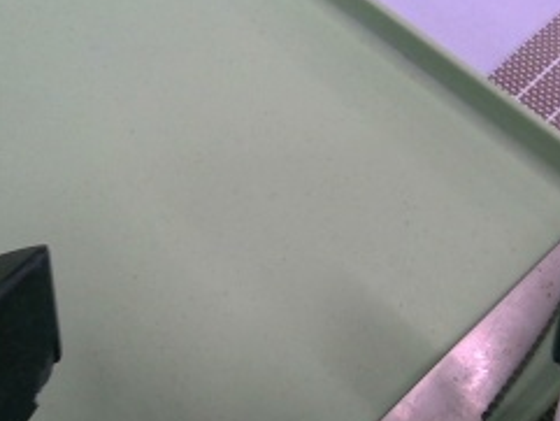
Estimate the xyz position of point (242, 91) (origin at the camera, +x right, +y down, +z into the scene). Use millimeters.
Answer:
(-14, -44, 191)

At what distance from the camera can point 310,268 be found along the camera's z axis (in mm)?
165

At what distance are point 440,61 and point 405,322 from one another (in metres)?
0.091

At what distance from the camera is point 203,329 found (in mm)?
160

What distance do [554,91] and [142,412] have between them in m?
0.173

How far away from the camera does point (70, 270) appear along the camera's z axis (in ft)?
0.562

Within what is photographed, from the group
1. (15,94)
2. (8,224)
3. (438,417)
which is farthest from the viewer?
(15,94)

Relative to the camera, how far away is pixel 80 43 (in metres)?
0.207

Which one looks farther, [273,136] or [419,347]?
[273,136]

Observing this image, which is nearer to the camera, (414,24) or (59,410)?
(59,410)

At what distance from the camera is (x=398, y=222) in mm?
168

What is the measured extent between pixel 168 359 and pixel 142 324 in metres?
0.015

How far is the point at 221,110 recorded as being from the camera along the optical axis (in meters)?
0.189

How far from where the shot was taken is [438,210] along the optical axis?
168 millimetres

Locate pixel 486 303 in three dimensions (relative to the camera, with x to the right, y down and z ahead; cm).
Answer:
(6.3, 2.9, 15.6)

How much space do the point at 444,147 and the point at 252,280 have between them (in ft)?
0.260

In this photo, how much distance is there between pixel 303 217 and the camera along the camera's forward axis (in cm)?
17.1

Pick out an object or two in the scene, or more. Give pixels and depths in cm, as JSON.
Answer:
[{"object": "knife", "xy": [449, 401], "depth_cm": 14.6}]
